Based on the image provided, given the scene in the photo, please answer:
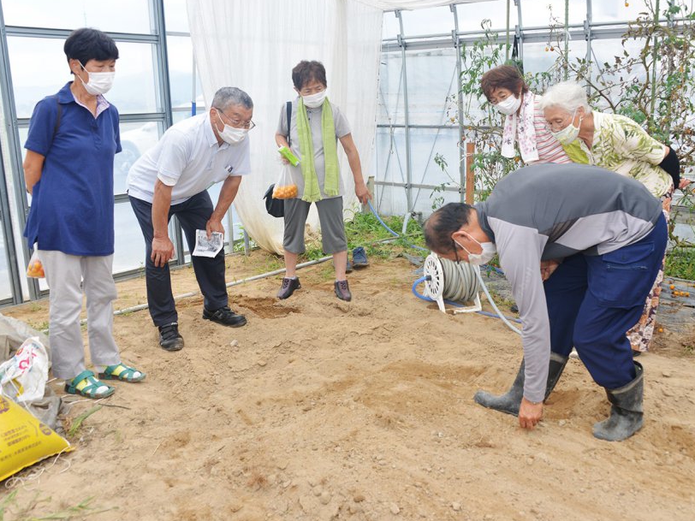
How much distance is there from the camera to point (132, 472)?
286cm

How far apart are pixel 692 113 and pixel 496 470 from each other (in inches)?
159

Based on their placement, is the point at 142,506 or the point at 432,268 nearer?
the point at 142,506

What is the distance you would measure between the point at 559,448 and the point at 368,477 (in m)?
0.87

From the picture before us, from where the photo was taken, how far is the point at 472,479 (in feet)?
8.77

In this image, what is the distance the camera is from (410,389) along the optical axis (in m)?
3.50

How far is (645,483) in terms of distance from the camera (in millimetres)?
2653

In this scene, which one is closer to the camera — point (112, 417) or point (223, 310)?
point (112, 417)

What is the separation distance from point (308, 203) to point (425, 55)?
10.4 feet

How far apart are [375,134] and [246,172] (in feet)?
12.5

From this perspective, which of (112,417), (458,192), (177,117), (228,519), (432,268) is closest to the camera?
(228,519)

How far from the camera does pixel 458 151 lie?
7491mm

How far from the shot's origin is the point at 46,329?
4.64 meters

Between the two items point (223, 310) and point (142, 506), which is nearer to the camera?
point (142, 506)

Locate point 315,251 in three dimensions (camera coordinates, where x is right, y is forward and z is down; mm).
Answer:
(-320, 6701, -94)

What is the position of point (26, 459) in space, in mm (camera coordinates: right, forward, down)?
(-1350, 2831, 838)

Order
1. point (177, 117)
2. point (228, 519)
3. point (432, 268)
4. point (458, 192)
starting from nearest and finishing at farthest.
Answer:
point (228, 519)
point (432, 268)
point (177, 117)
point (458, 192)

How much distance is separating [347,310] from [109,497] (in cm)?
260

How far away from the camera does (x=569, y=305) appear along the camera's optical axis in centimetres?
302

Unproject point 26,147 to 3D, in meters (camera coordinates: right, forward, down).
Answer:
(-1.53, 3.20, -0.54)

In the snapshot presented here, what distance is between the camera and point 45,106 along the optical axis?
313 cm

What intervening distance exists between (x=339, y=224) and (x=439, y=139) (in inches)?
112

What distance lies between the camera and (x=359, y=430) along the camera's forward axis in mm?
3096
